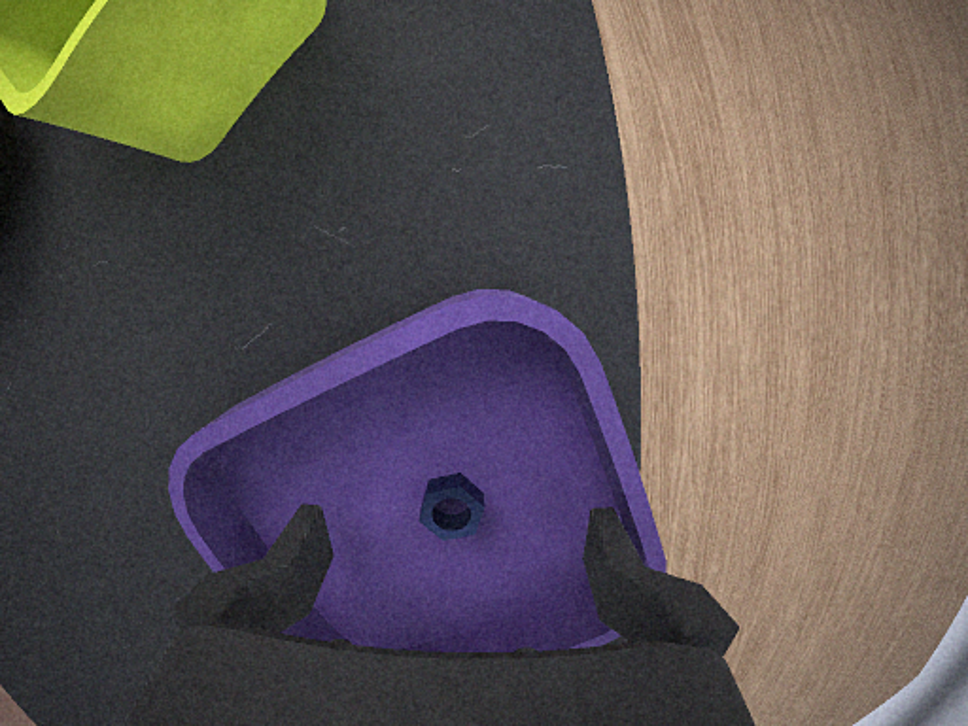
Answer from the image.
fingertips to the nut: 0.012m
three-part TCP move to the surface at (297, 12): left by 0.048m, up by 0.168m, forward by 0.016m
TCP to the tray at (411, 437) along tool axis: 0.018m
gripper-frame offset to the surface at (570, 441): right by 0.038m, up by 0.025m, forward by 0.020m
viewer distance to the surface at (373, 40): 0.112m
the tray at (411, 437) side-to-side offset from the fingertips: left by 0.014m
